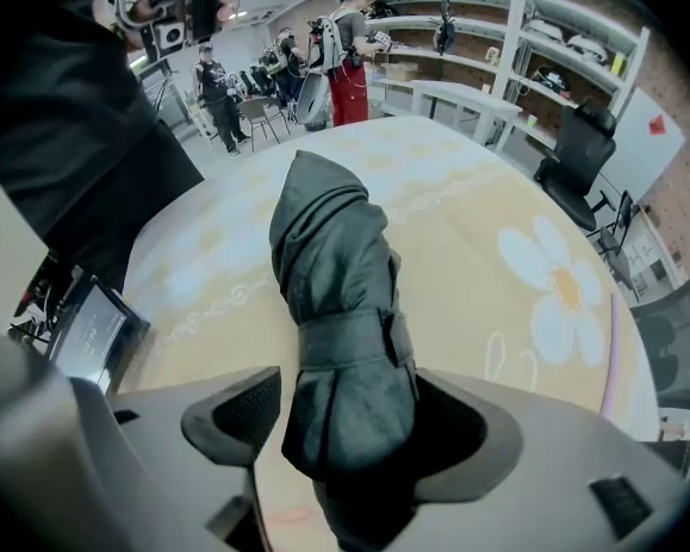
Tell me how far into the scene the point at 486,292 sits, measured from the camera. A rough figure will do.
12 centimeters
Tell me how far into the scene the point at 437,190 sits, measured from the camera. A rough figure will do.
18 centimeters
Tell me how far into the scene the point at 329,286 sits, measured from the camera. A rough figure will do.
10 centimeters
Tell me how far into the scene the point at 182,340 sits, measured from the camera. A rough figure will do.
12 centimeters
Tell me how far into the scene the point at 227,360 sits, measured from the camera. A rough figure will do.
11 centimeters
